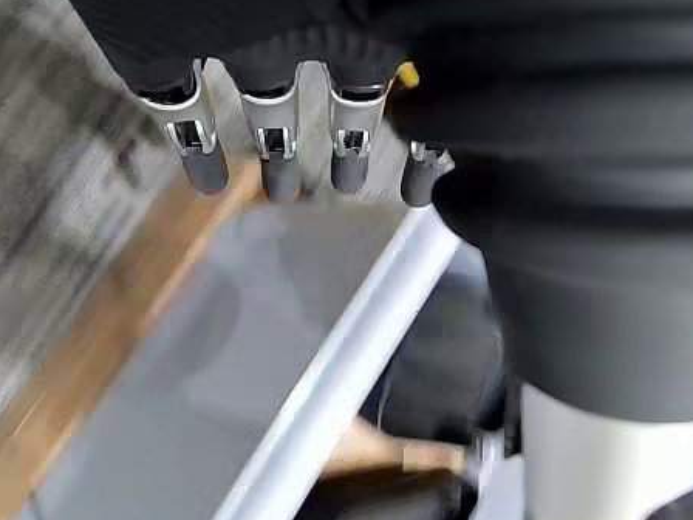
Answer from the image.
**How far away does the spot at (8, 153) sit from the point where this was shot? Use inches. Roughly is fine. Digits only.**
22

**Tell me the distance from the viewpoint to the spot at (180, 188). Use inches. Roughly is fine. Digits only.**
24

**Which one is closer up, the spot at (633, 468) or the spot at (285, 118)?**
spot at (633, 468)

